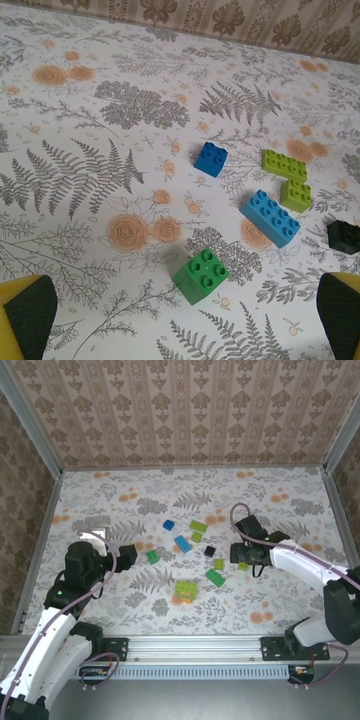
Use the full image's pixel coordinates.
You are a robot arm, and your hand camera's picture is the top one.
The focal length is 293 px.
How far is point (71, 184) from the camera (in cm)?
30.2
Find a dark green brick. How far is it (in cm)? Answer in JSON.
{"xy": [201, 275], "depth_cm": 24.7}
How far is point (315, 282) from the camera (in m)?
0.321
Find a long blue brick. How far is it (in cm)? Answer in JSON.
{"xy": [270, 218], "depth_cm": 33.0}
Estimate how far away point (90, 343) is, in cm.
23.1
